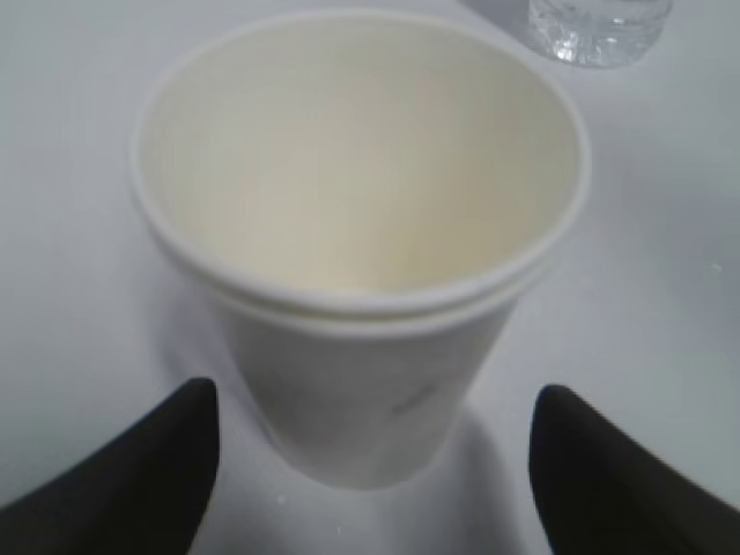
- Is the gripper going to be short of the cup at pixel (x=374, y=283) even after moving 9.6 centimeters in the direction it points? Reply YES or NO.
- NO
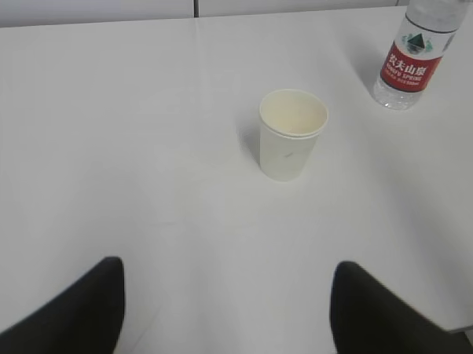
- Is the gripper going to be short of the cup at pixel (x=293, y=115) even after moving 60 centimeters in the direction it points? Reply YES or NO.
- NO
